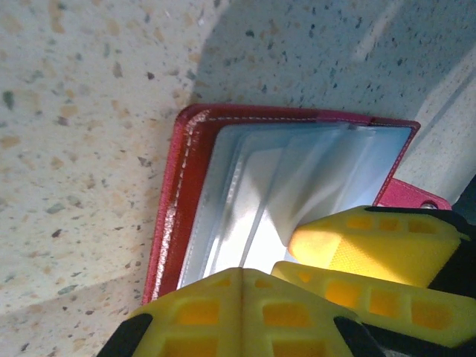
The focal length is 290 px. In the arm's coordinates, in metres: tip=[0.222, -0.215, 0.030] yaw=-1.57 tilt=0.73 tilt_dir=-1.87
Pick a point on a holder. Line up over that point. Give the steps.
Holder: at (178, 187)
Spot straight below the gripper: (216, 257)
Gap right in the image ≈ -0.009 m
Gap up in the image ≈ 0.035 m
Image right, in the arm's axes = (cos(yaw), sin(yaw)) = (cos(-1.57), sin(-1.57)) = (0.001, -1.000)
Image up, in the arm's axes = (-sin(yaw), cos(yaw)) = (1.000, 0.001)
Move = gap right * image right + gap up * image up = -0.009 * (0.001, -1.000) + 0.035 * (1.000, 0.001) = (0.035, 0.009) m
Target = tip + move = (0.222, -0.215) + (0.035, 0.009) = (0.257, -0.206) m
Length of the move = sqrt(0.035^2 + 0.009^2) = 0.036 m
Lined up before the move (within 0.02 m)? 0.036 >= 0.02, so no
